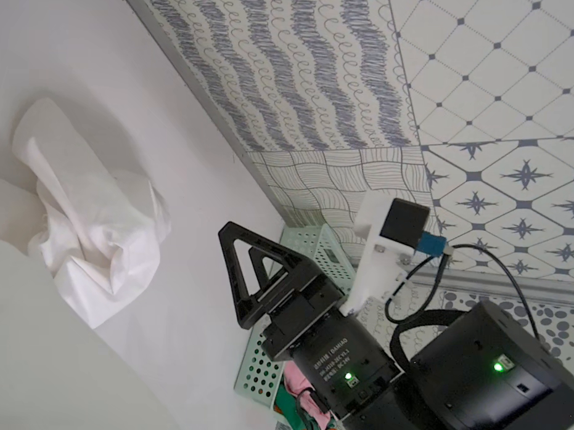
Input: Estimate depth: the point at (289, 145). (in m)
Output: about 0.675 m
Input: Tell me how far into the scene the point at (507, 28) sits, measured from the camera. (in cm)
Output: about 44.6 cm
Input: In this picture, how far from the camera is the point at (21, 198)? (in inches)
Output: about 13.9 in
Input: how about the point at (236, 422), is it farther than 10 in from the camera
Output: yes
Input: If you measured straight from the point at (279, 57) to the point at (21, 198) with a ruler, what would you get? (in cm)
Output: about 33.7 cm
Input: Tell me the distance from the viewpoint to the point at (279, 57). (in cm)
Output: about 53.1 cm
